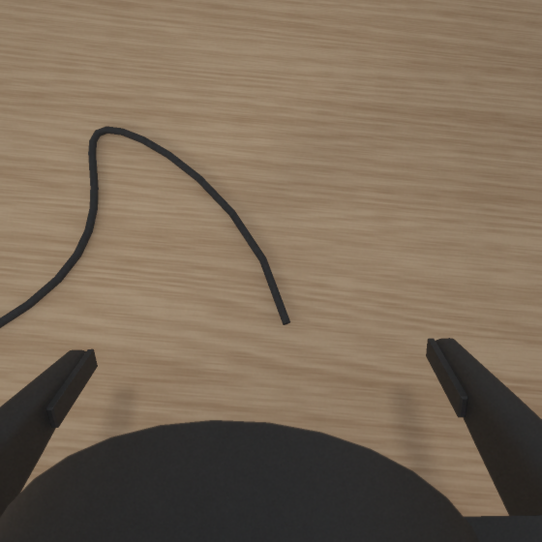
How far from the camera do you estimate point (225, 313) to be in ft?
0.673

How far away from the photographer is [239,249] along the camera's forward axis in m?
0.218

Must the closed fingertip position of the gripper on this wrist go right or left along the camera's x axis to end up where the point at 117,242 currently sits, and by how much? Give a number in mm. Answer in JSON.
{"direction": "left", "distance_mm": 68}

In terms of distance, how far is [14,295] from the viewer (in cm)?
20.2

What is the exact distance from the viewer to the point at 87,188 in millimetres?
225

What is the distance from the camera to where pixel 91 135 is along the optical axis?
23.7 cm

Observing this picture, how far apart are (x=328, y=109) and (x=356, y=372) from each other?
5.68 inches

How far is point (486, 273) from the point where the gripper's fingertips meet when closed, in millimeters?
136

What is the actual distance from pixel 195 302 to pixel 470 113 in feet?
0.616

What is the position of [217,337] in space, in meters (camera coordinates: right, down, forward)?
(-0.024, 0.029, 0.201)

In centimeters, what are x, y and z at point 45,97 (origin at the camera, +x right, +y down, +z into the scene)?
(-12.0, -9.2, 24.4)

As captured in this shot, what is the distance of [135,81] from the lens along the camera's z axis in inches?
9.93

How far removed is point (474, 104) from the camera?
26.3cm

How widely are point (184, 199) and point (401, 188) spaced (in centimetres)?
11.1

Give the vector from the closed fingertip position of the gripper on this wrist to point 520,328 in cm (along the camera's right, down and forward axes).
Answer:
(11.9, 0.1, 6.9)

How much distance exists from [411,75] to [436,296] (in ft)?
0.451

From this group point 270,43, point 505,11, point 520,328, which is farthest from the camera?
point 505,11

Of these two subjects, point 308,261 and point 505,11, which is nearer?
point 308,261

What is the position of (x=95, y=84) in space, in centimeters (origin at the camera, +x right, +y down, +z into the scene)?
(-9.6, -10.1, 25.0)

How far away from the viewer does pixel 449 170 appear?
0.801 ft

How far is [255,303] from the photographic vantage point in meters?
0.208

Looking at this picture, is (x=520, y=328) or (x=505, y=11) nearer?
(x=520, y=328)

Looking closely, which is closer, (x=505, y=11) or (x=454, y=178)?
(x=454, y=178)

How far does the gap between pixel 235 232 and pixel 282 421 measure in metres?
0.089

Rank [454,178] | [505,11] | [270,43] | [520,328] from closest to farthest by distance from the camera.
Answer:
[520,328]
[454,178]
[270,43]
[505,11]

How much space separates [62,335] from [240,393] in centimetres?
8.0
